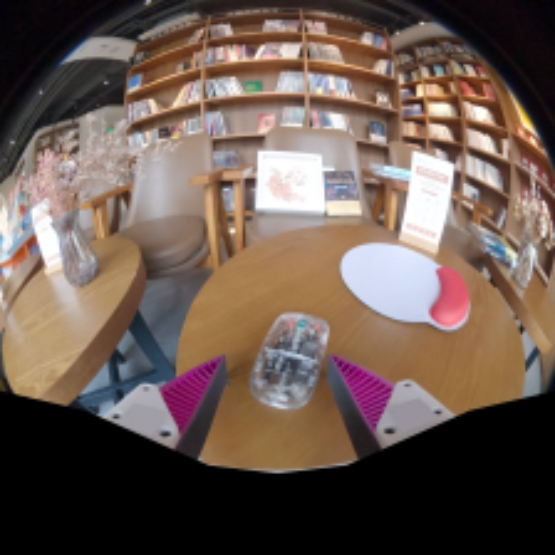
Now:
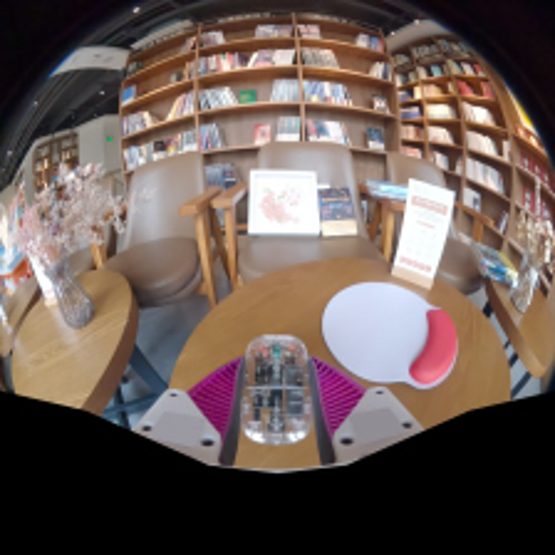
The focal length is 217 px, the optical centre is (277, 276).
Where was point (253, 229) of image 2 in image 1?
[261, 205]
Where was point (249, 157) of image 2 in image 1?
[252, 145]
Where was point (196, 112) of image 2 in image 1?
[202, 100]
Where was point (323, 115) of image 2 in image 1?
[327, 107]
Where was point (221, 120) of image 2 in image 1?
[226, 108]
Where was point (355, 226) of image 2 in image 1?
[359, 207]
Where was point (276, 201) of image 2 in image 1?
[283, 181]
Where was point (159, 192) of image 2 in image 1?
[166, 170]
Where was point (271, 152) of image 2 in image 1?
[278, 135]
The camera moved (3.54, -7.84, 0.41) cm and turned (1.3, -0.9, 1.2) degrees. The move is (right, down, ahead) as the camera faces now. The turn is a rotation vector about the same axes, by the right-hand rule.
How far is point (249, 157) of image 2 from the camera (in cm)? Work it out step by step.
Same point in image 1: (252, 145)
Lens distortion: too large to triangulate
Depth ≈ 180.7 cm
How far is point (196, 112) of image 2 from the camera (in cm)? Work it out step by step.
Same point in image 1: (202, 100)
Lens distortion: too large to triangulate
Depth ≈ 132.1 cm
